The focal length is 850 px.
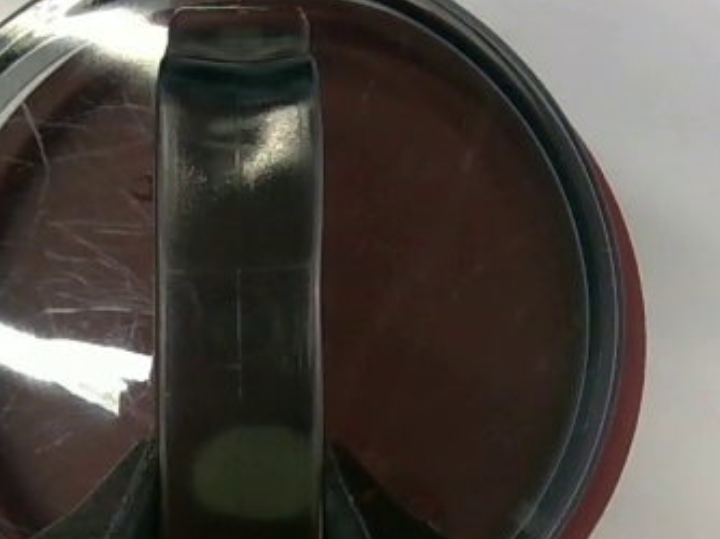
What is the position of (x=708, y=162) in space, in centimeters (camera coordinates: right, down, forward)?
(13.2, -4.0, 34.7)

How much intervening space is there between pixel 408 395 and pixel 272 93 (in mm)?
69

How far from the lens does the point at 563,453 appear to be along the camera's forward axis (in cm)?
16.8

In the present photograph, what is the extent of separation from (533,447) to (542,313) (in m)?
0.03

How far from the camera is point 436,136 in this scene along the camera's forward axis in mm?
168

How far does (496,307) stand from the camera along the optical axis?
168 mm

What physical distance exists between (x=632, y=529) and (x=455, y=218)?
8.63 inches

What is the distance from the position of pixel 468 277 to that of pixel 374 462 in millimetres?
41

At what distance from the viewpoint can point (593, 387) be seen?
0.17 m

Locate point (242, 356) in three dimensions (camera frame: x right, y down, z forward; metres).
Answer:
(-0.017, 0.012, 0.119)

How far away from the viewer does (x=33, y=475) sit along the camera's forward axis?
15.6 centimetres

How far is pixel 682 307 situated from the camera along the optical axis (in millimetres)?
343

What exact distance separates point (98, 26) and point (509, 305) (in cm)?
9.5

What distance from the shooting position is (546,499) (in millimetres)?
168

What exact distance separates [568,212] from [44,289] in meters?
0.10

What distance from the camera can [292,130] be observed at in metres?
0.12

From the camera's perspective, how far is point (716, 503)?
338 mm

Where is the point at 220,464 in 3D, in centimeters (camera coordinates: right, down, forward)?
(-2.0, 2.8, 11.7)
